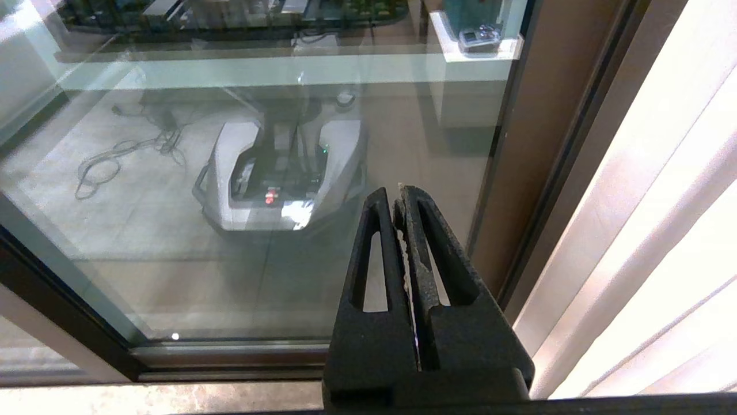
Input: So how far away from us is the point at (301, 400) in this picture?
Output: Relative to the camera, the point at (301, 400) sits at a depth of 43.1 in.
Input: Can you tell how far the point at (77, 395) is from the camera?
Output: The camera is separated from the point at (77, 395) by 43.3 in.
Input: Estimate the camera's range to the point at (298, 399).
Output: The camera sees the point at (298, 399) at a depth of 43.2 in.
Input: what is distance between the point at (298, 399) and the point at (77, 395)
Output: Going straight from the point at (298, 399) to the point at (77, 395) covers 25.7 in.
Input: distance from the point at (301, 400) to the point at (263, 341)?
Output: Between the point at (301, 400) and the point at (263, 341), the distance is 8.2 in.
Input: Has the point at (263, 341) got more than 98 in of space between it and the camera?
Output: No.
